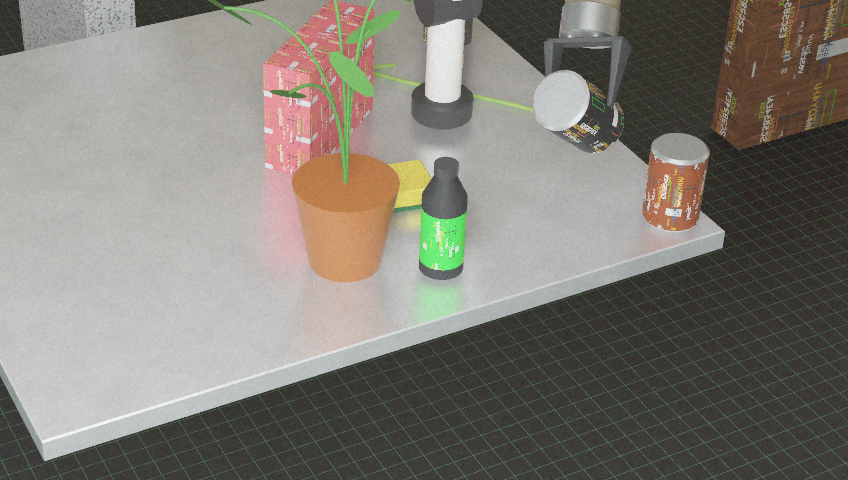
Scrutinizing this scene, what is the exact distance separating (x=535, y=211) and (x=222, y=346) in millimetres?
481

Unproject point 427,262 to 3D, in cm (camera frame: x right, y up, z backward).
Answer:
(0.4, -2.8, -204.9)

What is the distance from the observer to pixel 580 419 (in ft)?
10.739

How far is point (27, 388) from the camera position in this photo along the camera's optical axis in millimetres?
1864

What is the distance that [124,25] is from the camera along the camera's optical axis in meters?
3.325

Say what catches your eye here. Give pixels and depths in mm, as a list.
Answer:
- can [577,111]: 1942 mm

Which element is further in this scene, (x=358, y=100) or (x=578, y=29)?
(x=358, y=100)

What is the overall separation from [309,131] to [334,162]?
0.147 meters

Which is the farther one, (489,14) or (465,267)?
(489,14)

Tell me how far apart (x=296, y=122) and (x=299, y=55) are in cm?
8.7

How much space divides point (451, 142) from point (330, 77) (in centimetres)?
21.3

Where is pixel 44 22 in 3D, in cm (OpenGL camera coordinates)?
(-81.0, 46.4, -357.1)

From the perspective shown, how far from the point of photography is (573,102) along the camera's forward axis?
76.66 inches

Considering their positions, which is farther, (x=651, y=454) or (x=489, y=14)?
(x=489, y=14)

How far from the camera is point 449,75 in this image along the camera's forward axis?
231.0 cm

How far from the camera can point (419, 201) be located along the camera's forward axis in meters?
2.173

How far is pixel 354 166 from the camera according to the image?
80.45 inches

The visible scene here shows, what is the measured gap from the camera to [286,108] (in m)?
2.178
